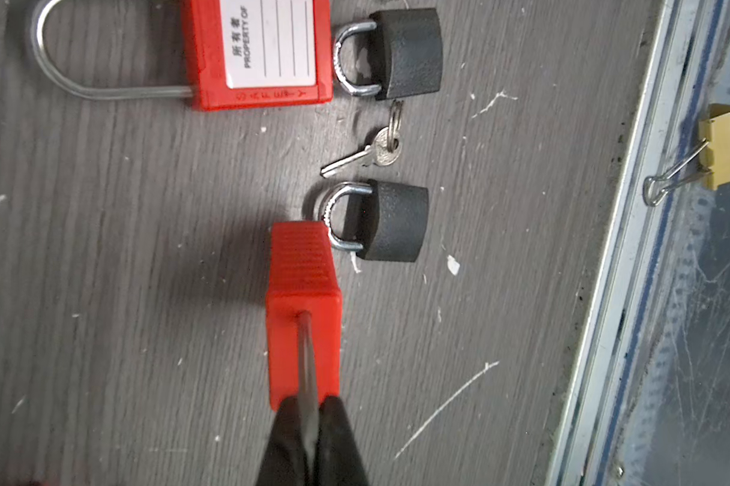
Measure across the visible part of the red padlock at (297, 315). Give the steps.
Physical size: about 2.0 cm
Opposite edges: (265, 315), (342, 315)
Size in the image = 342 - 265 = 77 px
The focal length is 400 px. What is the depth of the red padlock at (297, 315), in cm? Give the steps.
Distance from the camera = focal length * physical size / size in the image = 400 * 2.0 / 77 = 10.4 cm
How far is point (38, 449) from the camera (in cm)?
13.3
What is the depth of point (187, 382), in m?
0.152
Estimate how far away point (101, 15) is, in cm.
12.3
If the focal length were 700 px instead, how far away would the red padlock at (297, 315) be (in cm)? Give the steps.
Distance from the camera = focal length * physical size / size in the image = 700 * 2.0 / 77 = 18.2 cm
